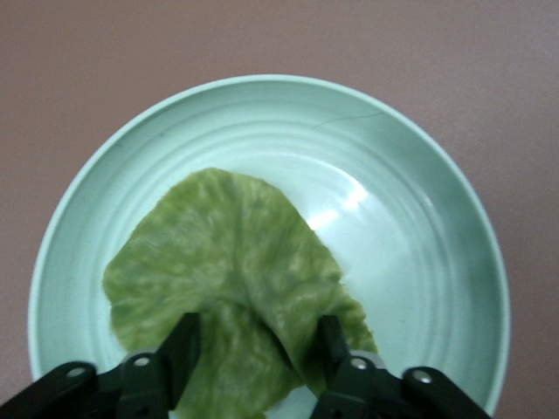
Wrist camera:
Prompt: Tell me the gap between the fingertips and the mint green plate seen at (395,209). (in centimeters) Return JSON.
Response: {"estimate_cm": 9.2}

Prompt: Is the crinkled green lettuce leaf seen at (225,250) left or right of the robot hand? Return JSON.
Response: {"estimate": "left"}

Prompt: Gripper vs the crinkled green lettuce leaf in the camera picture: move up or move down to point straight at it? Return JSON.
Response: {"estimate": "up"}

